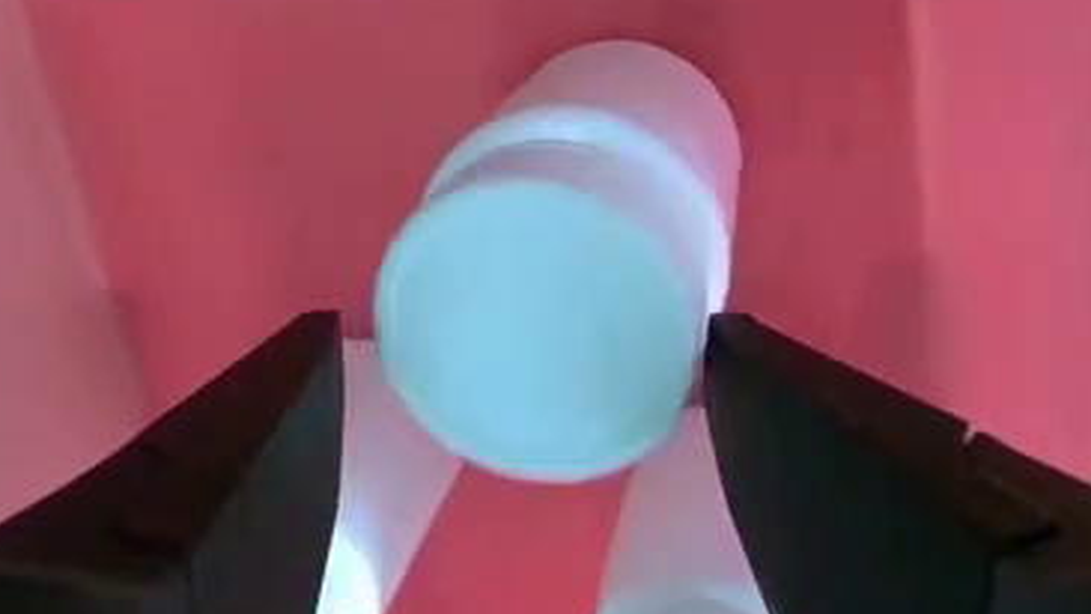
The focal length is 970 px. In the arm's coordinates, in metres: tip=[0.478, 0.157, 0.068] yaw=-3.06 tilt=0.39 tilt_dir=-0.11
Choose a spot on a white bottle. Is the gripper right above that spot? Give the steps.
White bottle: at (555, 278)
Spot straight below the gripper: (534, 347)
Gap right in the image ≈ 0.004 m
Gap up in the image ≈ 0.010 m
Image right, in the arm's axes = (cos(yaw), sin(yaw)) = (cos(-3.06), sin(-3.06)) = (-0.997, -0.082)
Image up, in the arm's axes = (-sin(yaw), cos(yaw)) = (0.082, -0.997)
Move = gap right × image right + gap up × image up = 0.004 × (-0.997, -0.082) + 0.010 × (0.082, -0.997) = (-0.003, -0.010) m
Goal = tip + move = (0.478, 0.157) + (-0.003, -0.010) = (0.475, 0.147) m
Length of the move = √((-0.003)² + (-0.010)²) = 0.010 m
Lined up (within 0.02 m)? 0.010 < 0.02, so yes
